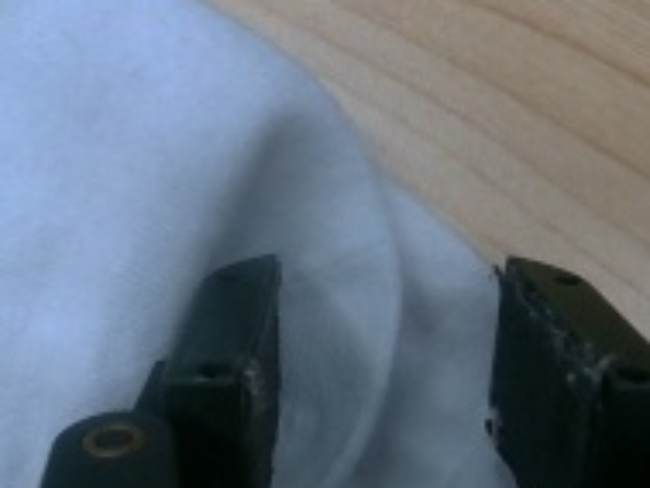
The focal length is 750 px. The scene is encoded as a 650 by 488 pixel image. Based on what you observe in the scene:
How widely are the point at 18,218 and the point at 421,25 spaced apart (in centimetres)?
7.7

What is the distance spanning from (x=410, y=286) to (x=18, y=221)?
0.171ft

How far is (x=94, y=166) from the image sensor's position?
9.9cm

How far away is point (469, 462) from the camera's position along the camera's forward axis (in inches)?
3.91

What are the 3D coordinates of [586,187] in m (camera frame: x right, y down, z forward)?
(0.043, -0.009, 0.124)

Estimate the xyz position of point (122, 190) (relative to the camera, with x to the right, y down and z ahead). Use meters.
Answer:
(-0.027, -0.007, 0.099)

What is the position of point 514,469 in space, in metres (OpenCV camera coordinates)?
(0.022, 0.027, 0.088)

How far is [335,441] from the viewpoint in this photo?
0.09 metres

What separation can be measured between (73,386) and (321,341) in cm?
3.0

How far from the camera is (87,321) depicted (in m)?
0.09

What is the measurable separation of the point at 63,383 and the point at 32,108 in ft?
0.12

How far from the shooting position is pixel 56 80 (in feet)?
0.33

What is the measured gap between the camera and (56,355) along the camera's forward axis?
0.298ft

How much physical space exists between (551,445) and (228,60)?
6.5 cm

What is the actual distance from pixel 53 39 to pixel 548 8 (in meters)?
0.09

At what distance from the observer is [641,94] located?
130 mm

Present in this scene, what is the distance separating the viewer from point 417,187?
0.409ft

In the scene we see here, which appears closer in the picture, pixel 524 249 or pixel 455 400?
pixel 455 400

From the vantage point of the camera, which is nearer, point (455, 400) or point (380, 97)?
point (455, 400)

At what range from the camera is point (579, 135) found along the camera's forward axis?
127mm
